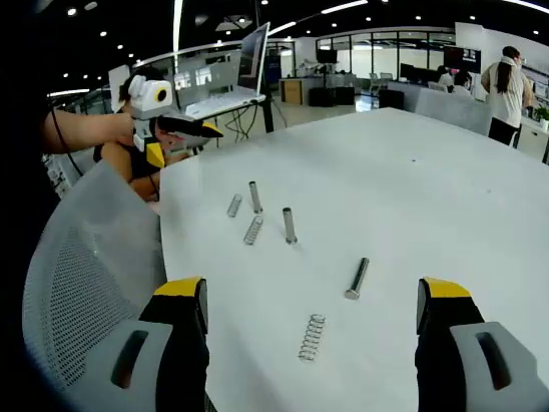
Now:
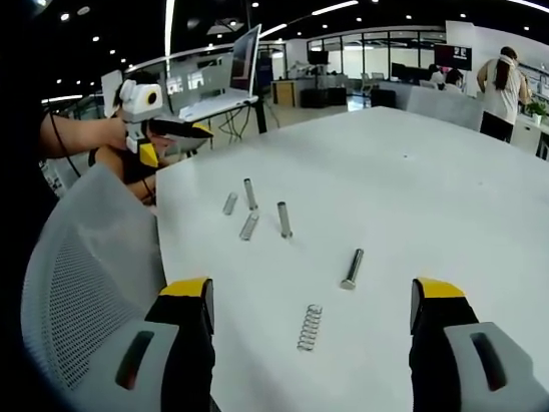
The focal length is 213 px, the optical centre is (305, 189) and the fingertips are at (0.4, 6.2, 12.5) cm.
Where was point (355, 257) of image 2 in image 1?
[360, 266]
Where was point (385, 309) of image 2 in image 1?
[388, 319]
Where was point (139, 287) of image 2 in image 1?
[141, 286]
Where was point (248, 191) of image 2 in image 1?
[253, 194]
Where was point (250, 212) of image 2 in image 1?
[255, 215]
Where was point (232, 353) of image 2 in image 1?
[233, 358]
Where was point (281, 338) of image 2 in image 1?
[282, 346]
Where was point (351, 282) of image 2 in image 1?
[355, 292]
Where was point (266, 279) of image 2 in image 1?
[270, 285]
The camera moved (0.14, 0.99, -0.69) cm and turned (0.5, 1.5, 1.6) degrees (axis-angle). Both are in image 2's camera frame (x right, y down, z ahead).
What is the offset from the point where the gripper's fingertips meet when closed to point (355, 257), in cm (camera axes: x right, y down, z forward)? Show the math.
Same point in image 1: (360, 266)
Lens distortion: small
With the camera's turn undone = (360, 266) rotated by (-0.5, -1.5, -1.6) degrees = (356, 266)
Shift in y = 266 − 257 = 9 px, too small to triangulate
Depth ≈ 25.7 cm
Right of the camera ≈ 6.4 cm
Down from the camera ≈ 8.8 cm
From the fingertips = (right, down, depth) − fingertips = (6.4, 8.8, 25.7) − (0.4, 6.2, 12.5) = (6.0, 2.6, 13.2) cm
Between the fingers? no
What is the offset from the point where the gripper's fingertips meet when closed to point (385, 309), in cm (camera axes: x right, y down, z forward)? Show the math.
Same point in image 1: (388, 319)
Lens distortion: too large to triangulate
Depth ≈ 19.4 cm
Right of the camera ≈ 8.8 cm
Down from the camera ≈ 13.2 cm
From the fingertips = (right, down, depth) − fingertips = (8.8, 13.2, 19.4) − (0.4, 6.2, 12.5) = (8.4, 7.0, 6.9) cm
Between the fingers? no
